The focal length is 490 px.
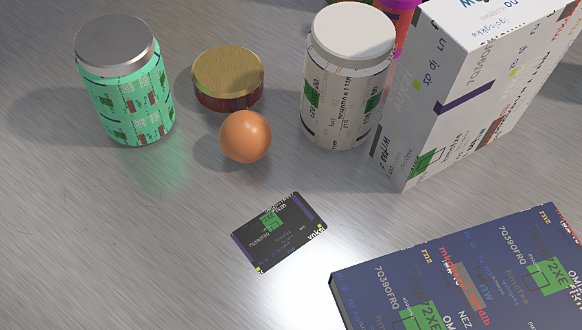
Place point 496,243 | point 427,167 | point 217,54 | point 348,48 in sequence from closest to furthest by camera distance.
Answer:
point 348,48 < point 496,243 < point 427,167 < point 217,54

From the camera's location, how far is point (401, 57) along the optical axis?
0.42 metres

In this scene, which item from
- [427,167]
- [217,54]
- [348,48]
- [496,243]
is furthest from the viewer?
[217,54]

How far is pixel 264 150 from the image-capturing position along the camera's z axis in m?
0.51

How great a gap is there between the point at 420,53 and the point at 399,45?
22.9 centimetres

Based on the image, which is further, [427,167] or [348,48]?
[427,167]

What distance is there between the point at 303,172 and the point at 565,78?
376mm

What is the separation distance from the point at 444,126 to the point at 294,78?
22.8 centimetres

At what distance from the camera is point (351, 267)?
446 mm

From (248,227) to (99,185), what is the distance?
0.17 m

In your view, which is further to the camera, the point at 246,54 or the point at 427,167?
the point at 246,54

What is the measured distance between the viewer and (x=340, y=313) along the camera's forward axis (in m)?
0.45

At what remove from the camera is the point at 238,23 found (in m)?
0.66

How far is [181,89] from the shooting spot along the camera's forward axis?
59.1cm

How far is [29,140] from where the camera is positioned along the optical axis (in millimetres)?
540

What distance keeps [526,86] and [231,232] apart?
32.8 centimetres

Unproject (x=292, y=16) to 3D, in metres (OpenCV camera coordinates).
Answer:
(0.001, -0.206, 0.672)

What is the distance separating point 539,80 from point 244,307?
0.37 m

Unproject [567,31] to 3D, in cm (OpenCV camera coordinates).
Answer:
(24.6, -11.9, 43.2)

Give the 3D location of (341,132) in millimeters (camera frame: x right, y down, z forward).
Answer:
(54, -35, 516)

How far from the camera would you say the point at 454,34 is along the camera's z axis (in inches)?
14.22

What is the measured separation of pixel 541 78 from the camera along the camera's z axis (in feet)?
1.62

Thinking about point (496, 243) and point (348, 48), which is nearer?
point (348, 48)
